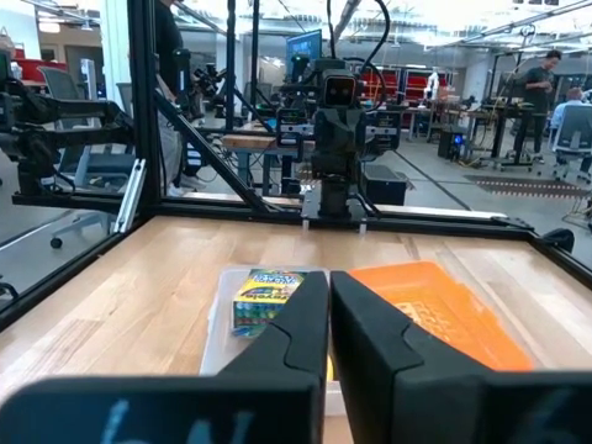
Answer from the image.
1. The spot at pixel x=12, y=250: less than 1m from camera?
No
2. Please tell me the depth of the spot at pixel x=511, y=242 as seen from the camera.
0.747m
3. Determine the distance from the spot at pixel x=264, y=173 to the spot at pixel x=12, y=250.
1.853m
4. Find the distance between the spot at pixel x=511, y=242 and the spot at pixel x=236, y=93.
2.117m
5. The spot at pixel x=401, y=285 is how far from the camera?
0.501m
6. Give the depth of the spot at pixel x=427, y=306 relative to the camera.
0.465m
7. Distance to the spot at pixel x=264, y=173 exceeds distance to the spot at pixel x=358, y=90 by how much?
1.904m
